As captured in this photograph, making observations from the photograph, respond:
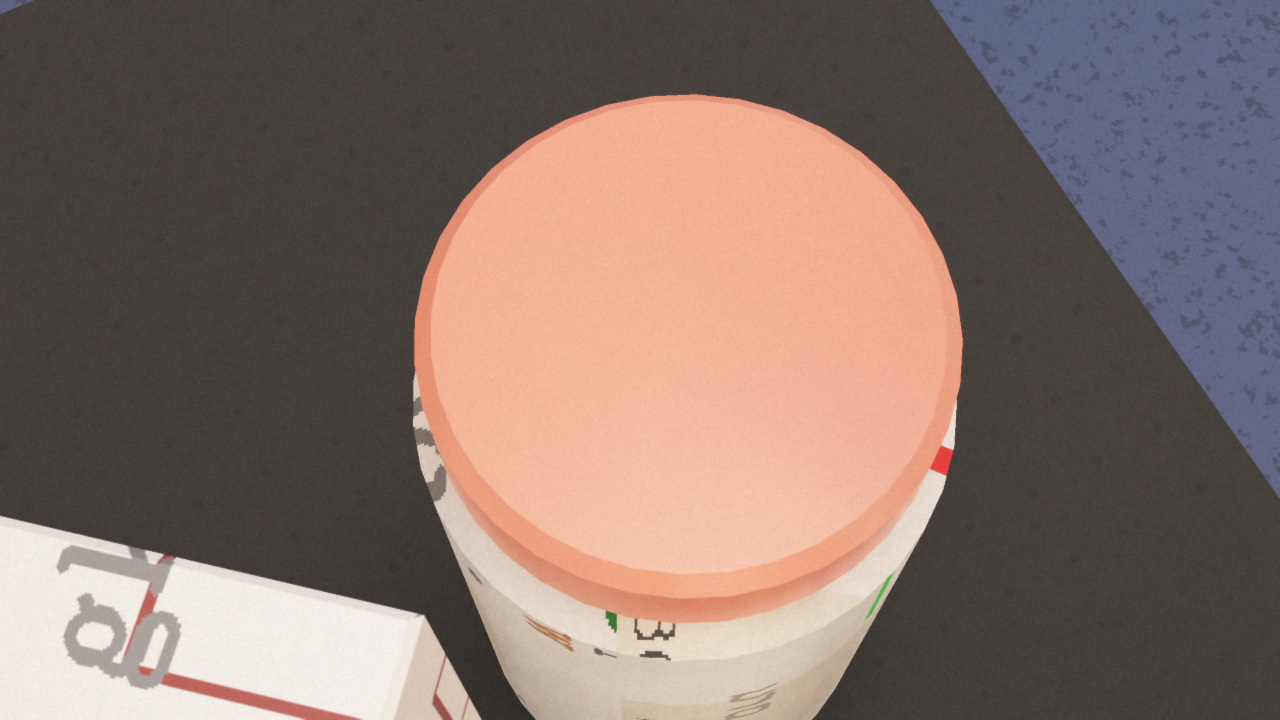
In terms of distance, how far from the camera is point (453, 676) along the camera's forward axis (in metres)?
0.128

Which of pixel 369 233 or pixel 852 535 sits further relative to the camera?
pixel 369 233

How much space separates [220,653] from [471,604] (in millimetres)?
174

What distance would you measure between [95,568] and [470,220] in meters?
0.074

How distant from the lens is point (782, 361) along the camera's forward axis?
0.169 metres

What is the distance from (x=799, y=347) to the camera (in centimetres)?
17.0

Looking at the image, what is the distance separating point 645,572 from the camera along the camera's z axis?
6.33 inches

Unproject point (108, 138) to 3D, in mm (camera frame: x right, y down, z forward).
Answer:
(-105, -44, 317)

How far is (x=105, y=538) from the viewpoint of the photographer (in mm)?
286

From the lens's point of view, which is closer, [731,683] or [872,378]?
[872,378]

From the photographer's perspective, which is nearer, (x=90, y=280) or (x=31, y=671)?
(x=31, y=671)

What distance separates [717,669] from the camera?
18.2 centimetres

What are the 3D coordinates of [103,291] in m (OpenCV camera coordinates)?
(-0.102, -0.013, 0.305)

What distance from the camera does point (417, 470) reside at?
0.954 feet

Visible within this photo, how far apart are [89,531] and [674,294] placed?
15.8 cm

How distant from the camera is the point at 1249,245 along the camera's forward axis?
1077mm

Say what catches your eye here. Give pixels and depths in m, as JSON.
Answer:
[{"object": "jar", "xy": [684, 407], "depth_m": 0.167}]

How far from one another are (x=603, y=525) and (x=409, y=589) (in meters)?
0.128
